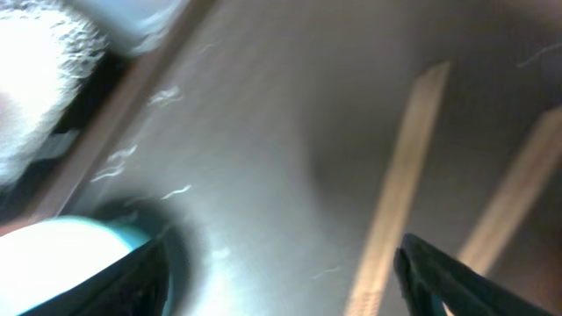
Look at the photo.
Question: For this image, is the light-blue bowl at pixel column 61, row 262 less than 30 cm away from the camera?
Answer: Yes.

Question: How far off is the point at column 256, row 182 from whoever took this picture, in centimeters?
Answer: 21.3 cm or so.

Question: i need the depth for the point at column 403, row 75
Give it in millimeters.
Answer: 213 mm, roughly.

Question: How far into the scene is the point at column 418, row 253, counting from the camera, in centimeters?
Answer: Estimated at 8.1 cm.

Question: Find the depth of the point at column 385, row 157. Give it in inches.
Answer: Estimated at 8.2 in.

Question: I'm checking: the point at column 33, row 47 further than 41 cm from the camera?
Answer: No.

